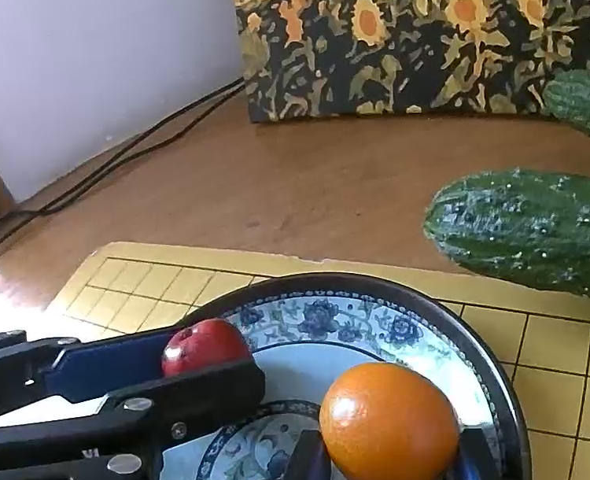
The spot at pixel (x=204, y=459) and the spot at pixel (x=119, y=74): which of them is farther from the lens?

spot at pixel (x=119, y=74)

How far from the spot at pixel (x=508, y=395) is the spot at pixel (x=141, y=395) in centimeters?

9.7

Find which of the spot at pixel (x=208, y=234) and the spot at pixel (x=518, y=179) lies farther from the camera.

spot at pixel (x=208, y=234)

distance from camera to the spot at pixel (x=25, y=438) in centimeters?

8.6

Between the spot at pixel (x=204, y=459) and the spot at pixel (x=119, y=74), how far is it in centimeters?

38.6

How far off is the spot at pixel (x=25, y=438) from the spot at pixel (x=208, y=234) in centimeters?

18.8

